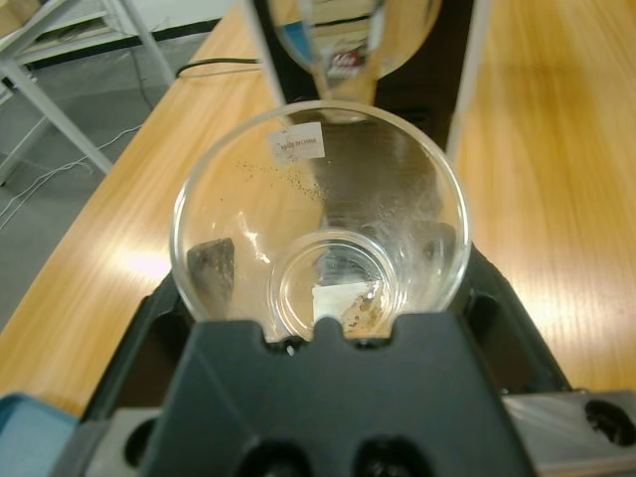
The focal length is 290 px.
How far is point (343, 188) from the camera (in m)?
0.126
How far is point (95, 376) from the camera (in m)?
0.247
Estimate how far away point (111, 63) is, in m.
2.582
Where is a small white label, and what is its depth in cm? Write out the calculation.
Pixel: (296, 143)
Edge pixels: (271, 149), (322, 138)
Span in the image = sqrt((322 - 271)^2 + (149 - 138)^2) = 52 px
True span: about 1.9 cm
Depth = focal length * true span / span in the image = 290 * 1.9 / 52 = 10.6 cm
